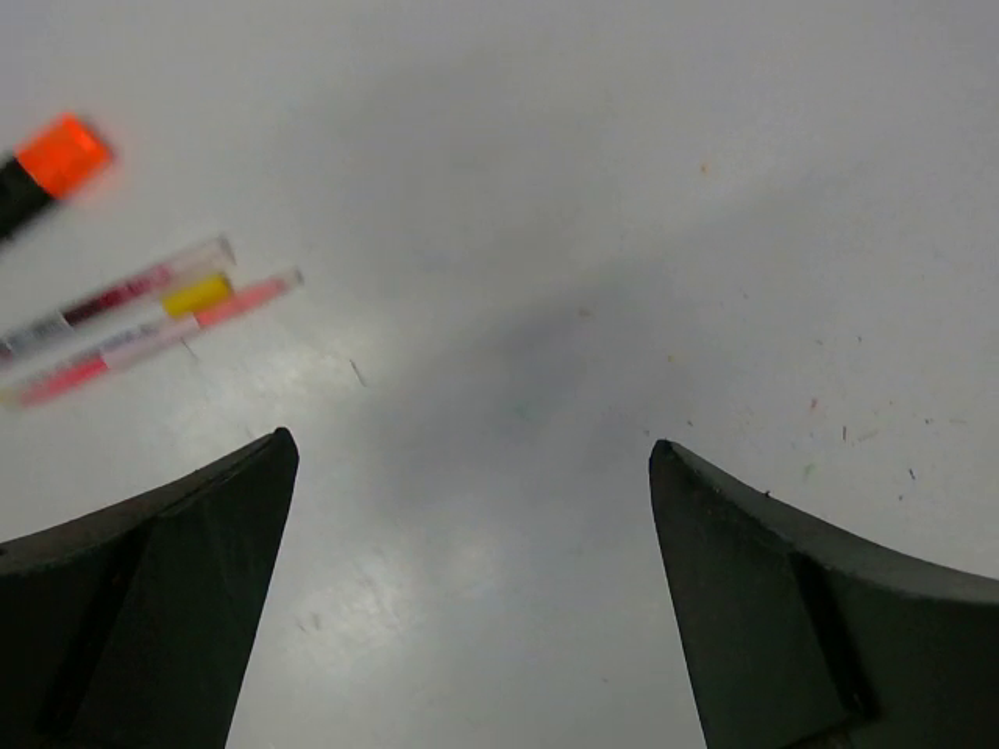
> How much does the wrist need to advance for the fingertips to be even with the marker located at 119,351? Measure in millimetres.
126 millimetres
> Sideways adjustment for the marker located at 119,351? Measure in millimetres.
191 millimetres to the left
